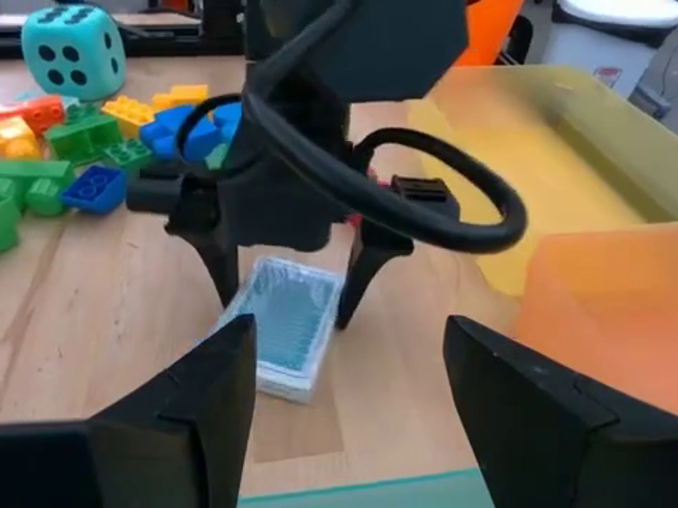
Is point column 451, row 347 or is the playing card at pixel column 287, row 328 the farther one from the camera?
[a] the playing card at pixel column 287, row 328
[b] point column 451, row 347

a

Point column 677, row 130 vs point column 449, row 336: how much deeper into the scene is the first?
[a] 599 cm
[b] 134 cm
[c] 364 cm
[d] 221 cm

d

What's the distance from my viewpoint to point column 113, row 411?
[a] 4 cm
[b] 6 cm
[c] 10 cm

b

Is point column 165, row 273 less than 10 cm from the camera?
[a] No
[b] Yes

a

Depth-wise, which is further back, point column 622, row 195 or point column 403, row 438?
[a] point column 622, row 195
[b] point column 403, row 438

a

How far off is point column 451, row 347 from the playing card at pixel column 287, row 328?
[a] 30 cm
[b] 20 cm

b

